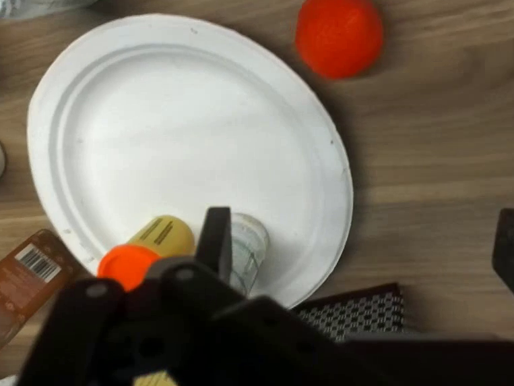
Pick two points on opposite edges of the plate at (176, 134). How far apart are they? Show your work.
Actual size ≈ 21.2 cm
Opposite edges: (26, 124), (352, 182)
Apparent size = sqrt((352 - 26)^2 + (182 - 124)^2) = 331 px
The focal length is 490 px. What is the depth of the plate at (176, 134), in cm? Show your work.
Distance = focal length * actual size / apparent size = 490 * 21.2 / 331 = 31.4 cm
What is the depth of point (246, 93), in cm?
29.9
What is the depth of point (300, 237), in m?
0.324
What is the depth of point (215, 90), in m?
0.303
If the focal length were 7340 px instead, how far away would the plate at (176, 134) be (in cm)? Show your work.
Distance = focal length * actual size / apparent size = 7340 * 21.2 / 331 = 470.1 cm
